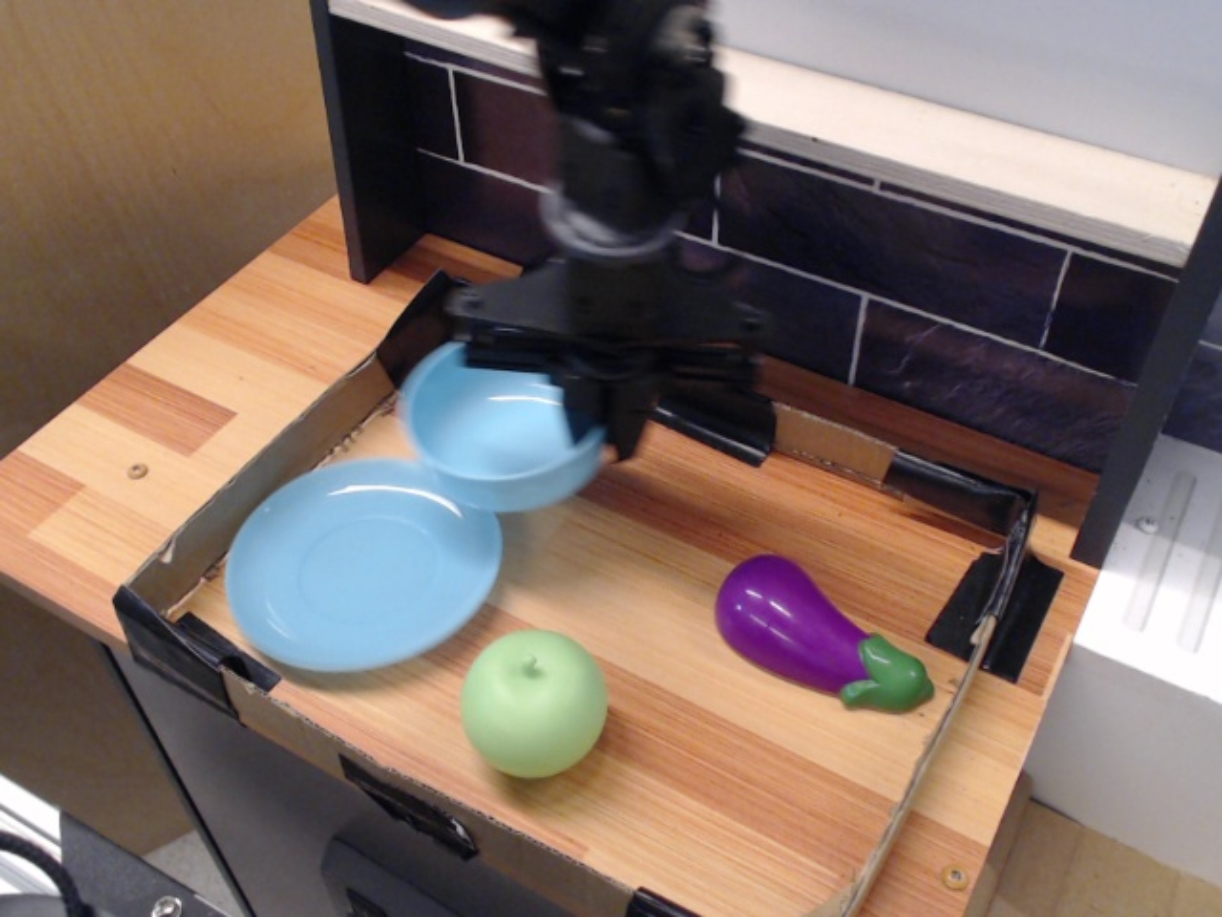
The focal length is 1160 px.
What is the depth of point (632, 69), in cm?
26.3
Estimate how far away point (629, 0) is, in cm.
24.8
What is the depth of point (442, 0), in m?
0.210
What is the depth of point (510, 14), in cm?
23.1
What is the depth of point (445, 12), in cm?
21.3
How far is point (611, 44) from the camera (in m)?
0.252
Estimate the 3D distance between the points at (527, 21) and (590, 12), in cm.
1.7
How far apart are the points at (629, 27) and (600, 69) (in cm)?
1.1
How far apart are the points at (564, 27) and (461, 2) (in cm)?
4.5
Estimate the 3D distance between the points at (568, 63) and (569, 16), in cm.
1.2
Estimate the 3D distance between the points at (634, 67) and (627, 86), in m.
0.006
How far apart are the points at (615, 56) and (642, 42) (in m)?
0.009
